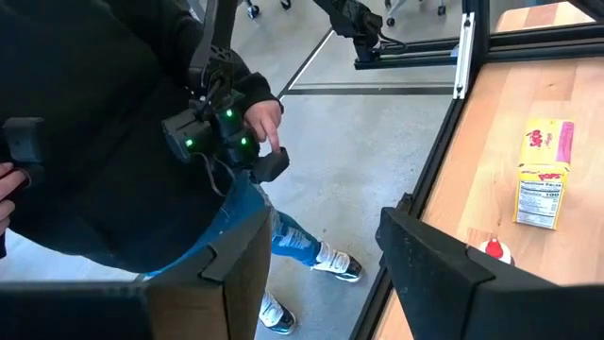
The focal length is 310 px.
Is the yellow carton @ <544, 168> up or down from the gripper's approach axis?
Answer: down
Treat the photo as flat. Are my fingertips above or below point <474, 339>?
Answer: above
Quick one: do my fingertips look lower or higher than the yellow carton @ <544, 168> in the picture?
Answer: lower
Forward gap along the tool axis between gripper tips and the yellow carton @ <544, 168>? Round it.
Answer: approx. 19 cm
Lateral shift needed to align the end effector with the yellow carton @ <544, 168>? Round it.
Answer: right by 23 cm
